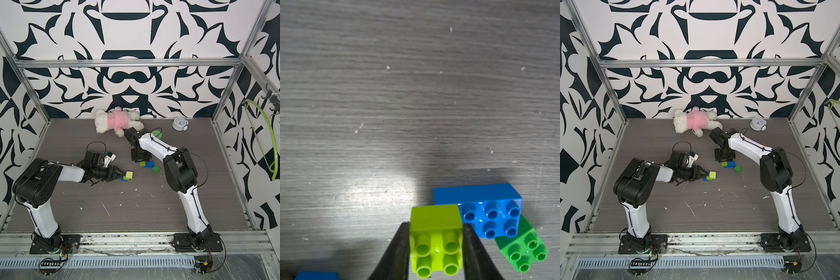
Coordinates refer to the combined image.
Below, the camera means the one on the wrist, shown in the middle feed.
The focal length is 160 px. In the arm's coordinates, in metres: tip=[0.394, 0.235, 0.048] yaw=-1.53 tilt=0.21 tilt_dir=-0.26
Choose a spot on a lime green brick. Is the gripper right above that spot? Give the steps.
Lime green brick: pixel (437, 252)
Where the gripper would land: (442, 230)
Offset right in the image ~ -0.003 m
Offset up in the image ~ -0.005 m
Image right, in the arm's axes = (cos(yaw), sin(yaw)) = (cos(-1.53), sin(-1.53)) = (0.041, -0.999)
Image up, in the arm's axes = (-sin(yaw), cos(yaw)) = (0.999, 0.041)
Move = offset right * image right + offset up * image up = -0.003 * (0.041, -0.999) + (-0.005) * (0.999, 0.041) = (-0.005, 0.003) m
Goal = tip + move = (0.394, 0.235) + (-0.005, 0.003) = (0.389, 0.238) m
Length of the move = sqrt((-0.005)**2 + 0.003**2) = 0.006 m
Lined up (within 0.02 m)? 0.006 < 0.02, so yes
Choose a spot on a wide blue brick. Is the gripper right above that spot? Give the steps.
Wide blue brick: pixel (476, 194)
Where the gripper would land: (442, 230)
Offset right in the image ~ 0.026 m
Offset up in the image ~ 0.009 m
Image right, in the arm's axes = (cos(yaw), sin(yaw)) = (cos(-1.53), sin(-1.53)) = (0.041, -0.999)
Image up, in the arm's axes = (-sin(yaw), cos(yaw)) = (0.999, 0.041)
Move = offset right * image right + offset up * image up = 0.026 * (0.041, -0.999) + 0.009 * (0.999, 0.041) = (0.010, -0.026) m
Goal = tip + move = (0.394, 0.235) + (0.010, -0.026) = (0.404, 0.209) m
Length of the move = sqrt(0.010**2 + (-0.026)**2) = 0.028 m
Lined up (within 0.02 m)? 0.028 >= 0.02, so no
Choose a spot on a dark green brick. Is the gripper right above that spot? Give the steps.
Dark green brick: pixel (525, 252)
Where the gripper would land: (442, 230)
Offset right in the image ~ 0.068 m
Offset up in the image ~ -0.039 m
Image right, in the arm's axes = (cos(yaw), sin(yaw)) = (cos(-1.53), sin(-1.53)) = (0.041, -0.999)
Image up, in the arm's axes = (-sin(yaw), cos(yaw)) = (0.999, 0.041)
Move = offset right * image right + offset up * image up = 0.068 * (0.041, -0.999) + (-0.039) * (0.999, 0.041) = (-0.036, -0.070) m
Goal = tip + move = (0.394, 0.235) + (-0.036, -0.070) = (0.358, 0.165) m
Length of the move = sqrt((-0.036)**2 + (-0.070)**2) = 0.079 m
Lined up (within 0.02 m)? 0.079 >= 0.02, so no
